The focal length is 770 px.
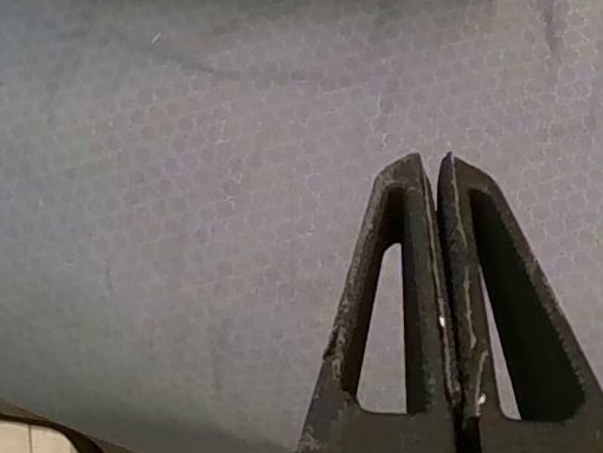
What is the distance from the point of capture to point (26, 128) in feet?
1.057

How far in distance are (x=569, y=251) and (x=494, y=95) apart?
71mm

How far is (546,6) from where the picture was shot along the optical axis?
31.8 centimetres

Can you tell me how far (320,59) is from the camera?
317 millimetres

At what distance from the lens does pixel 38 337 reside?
34.2 cm

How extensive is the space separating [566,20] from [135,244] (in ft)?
0.669

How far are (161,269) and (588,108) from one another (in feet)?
0.613

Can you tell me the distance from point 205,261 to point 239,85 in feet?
0.241

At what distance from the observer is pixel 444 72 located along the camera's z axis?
31.2 cm

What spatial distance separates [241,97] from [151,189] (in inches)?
2.05

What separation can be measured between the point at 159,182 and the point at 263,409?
106 millimetres

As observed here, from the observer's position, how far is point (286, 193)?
1.010ft

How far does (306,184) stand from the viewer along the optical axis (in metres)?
0.307

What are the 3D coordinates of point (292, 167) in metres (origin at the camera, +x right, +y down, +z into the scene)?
(-0.003, -0.024, 0.309)

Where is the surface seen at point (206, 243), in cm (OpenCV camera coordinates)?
(-3.7, 0.7, 31.1)

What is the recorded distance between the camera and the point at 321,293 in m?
0.306

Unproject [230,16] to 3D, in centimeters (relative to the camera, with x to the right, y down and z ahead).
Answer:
(-3.0, -8.9, 32.5)

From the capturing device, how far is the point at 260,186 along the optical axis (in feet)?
1.016
